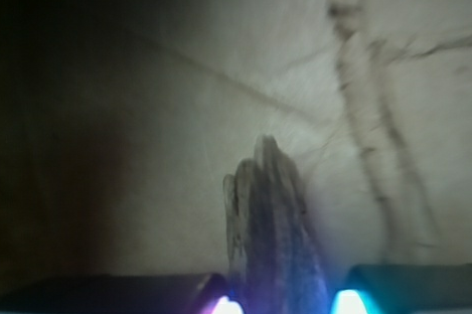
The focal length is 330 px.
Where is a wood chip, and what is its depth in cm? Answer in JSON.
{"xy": [272, 234], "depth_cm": 7.6}
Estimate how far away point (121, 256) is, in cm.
8.4
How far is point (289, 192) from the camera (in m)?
0.076
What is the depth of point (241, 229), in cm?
7.8
